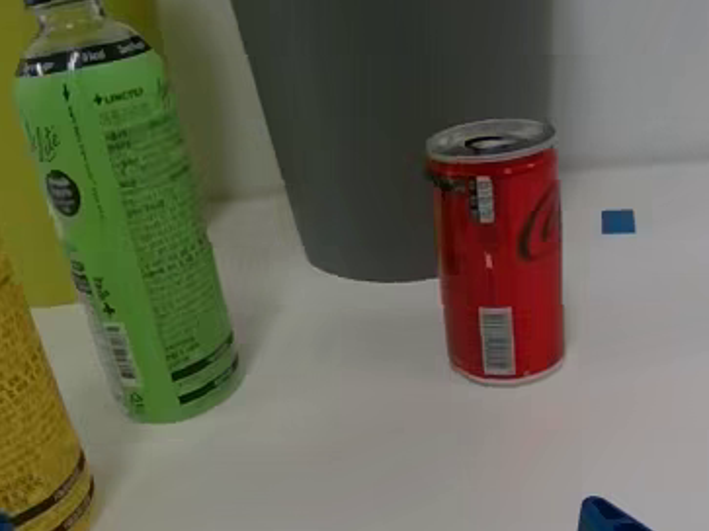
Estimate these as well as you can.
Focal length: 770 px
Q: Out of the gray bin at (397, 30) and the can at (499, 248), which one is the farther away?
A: The gray bin is the farther one.
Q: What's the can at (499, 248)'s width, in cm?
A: Something like 5.0 cm.
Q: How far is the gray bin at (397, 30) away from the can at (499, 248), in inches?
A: Best guess: 5.4 in.
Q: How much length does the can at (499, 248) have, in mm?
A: Around 114 mm long.
